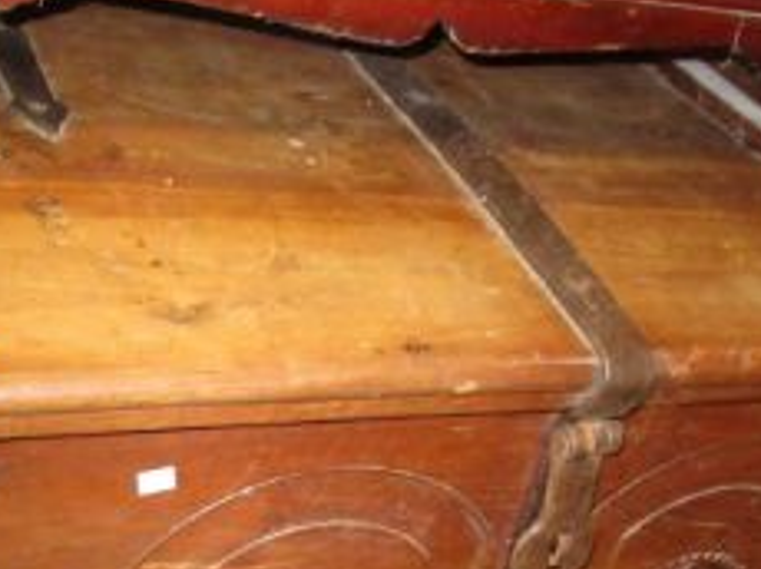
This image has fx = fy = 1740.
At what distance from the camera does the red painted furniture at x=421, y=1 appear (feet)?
4.3
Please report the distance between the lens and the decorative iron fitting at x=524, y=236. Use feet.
4.4
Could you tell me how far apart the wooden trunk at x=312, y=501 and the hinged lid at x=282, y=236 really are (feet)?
0.6
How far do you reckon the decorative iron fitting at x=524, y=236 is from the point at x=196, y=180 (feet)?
0.8
